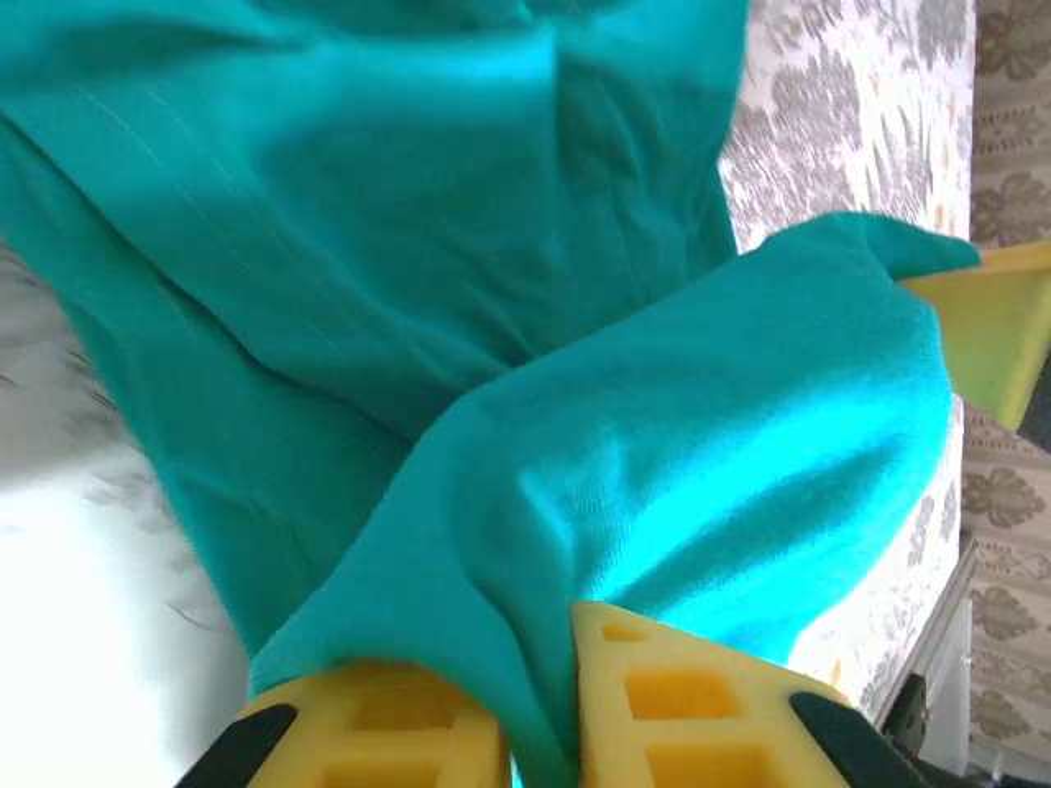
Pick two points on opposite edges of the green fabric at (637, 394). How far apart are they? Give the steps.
True span ≈ 14.6 cm
Edges: (114, 394), (948, 394)
Span in the image = 948 - 114 = 834 px
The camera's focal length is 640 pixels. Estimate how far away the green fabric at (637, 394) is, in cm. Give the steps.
Depth = focal length * true span / span in the image = 640 * 14.6 / 834 = 11.2 cm
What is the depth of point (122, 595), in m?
0.12
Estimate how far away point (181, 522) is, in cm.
11.8
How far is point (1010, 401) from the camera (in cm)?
13.1
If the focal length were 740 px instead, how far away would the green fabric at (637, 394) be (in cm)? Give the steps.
Depth = focal length * true span / span in the image = 740 * 14.6 / 834 = 13.0 cm
